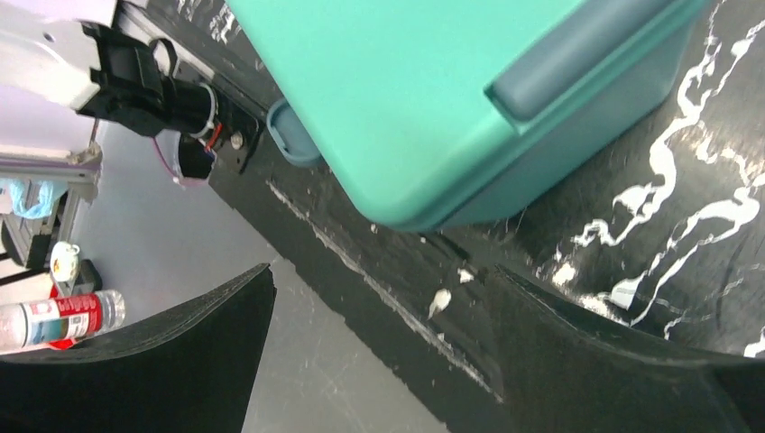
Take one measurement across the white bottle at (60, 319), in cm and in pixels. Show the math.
Real size ≈ 5.7 cm
Edges: (58, 299), (63, 338)
Size in the image = √((63 - 58)² + (338 - 299)²) = 39 px
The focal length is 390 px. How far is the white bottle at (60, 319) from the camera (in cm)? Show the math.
Distance = focal length · real size / size in the image = 390 · 5.7 / 39 = 57.0 cm
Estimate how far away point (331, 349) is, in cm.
38.8
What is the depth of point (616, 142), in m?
0.253
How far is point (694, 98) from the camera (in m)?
0.231
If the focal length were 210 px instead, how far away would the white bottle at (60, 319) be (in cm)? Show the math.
Distance = focal length · real size / size in the image = 210 · 5.7 / 39 = 30.7 cm
